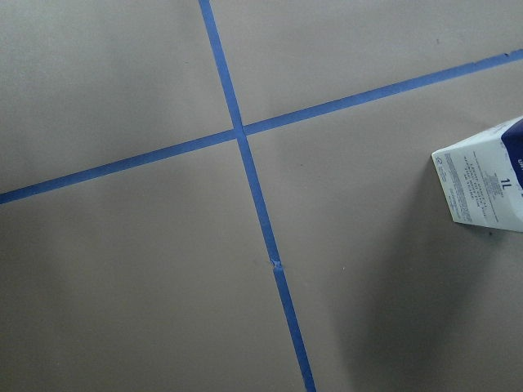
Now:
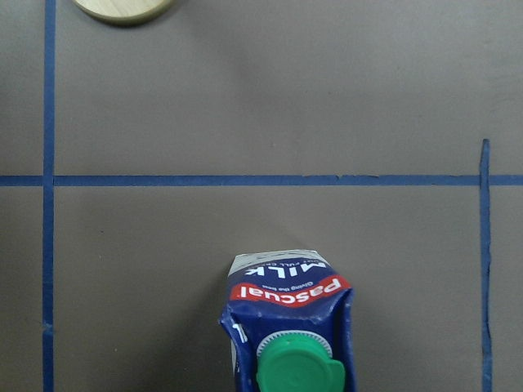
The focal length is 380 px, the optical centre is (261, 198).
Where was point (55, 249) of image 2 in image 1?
[264, 192]
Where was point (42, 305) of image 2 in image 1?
[265, 246]
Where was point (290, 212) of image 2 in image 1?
[471, 100]
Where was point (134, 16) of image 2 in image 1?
out of view
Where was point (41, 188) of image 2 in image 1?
[235, 140]
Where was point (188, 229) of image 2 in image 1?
[380, 141]
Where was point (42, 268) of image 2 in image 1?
[257, 212]
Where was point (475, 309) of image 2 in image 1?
out of view
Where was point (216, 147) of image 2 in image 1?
[386, 57]
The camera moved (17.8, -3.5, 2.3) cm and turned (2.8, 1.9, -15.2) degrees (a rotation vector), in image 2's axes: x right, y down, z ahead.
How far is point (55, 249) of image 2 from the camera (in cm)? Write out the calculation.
Match in image 1: (264, 192)
Lens distortion: small
Corrected for the turn = (264, 192) rotated by (-2.8, -1.9, 15.2) degrees = (251, 210)
Shift in x = 251 - 55 = 196 px
Pixels from centre = 251 - 261 = -10 px
Depth = (focal length · move right - pixels from centre · move ahead) / shift = (380 · 17.8 - (-10) · 2.3) / 196 = (6764 - (-23)) / 196 = 6787 / 196 = 34.6 cm
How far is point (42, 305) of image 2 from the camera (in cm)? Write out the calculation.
Match in image 1: (265, 246)
Lens distortion: small
Corrected for the turn = (265, 246) rotated by (-2.8, -1.9, 15.2) degrees = (237, 263)
Shift in x = 237 - 42 = 195 px
Pixels from centre = 237 - 261 = -24 px
Depth = (focal length · move right - pixels from centre · move ahead) / shift = (380 · 17.8 - (-24) · 2.3) / 195 = (6764 - (-55.2)) / 195 = 6819.2 / 195 = 35.0 cm
